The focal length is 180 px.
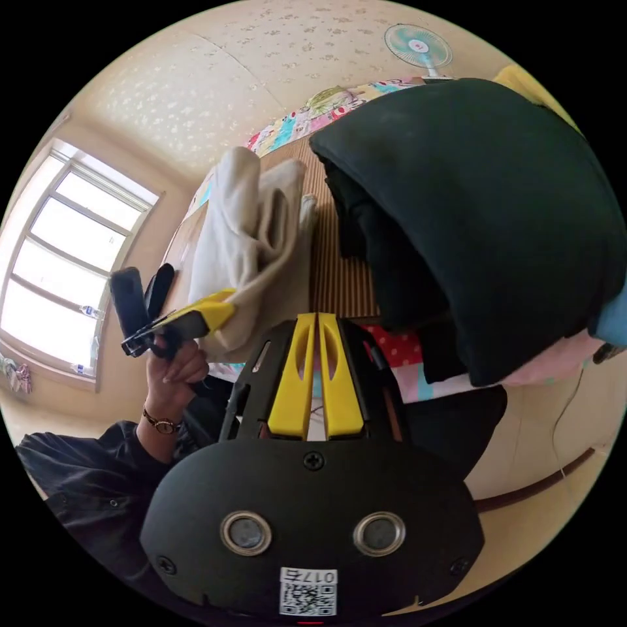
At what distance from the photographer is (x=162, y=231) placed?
1562mm

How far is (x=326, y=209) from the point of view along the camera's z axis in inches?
16.15

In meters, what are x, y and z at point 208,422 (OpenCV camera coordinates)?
(-0.353, 0.348, 0.502)

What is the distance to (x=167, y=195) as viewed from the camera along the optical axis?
5.000 ft

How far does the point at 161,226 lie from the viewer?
1.55 meters

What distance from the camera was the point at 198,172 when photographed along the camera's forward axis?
5.041 feet

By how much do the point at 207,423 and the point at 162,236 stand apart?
86.95 inches

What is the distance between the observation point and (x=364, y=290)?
11.98 inches

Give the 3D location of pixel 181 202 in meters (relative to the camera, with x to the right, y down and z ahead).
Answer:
(-1.672, -1.485, 1.675)

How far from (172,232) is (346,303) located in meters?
2.42

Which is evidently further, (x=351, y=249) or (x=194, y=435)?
(x=194, y=435)

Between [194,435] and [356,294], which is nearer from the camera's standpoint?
[356,294]

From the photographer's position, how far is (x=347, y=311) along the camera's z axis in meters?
0.31

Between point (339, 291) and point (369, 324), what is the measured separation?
8.3cm

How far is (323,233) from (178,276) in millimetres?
894

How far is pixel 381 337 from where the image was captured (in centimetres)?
27.5

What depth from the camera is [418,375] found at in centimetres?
24.0

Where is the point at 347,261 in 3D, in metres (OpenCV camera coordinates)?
(0.067, -0.110, 0.335)

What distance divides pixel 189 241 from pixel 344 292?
3.632 feet

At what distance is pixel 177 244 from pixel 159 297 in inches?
20.49
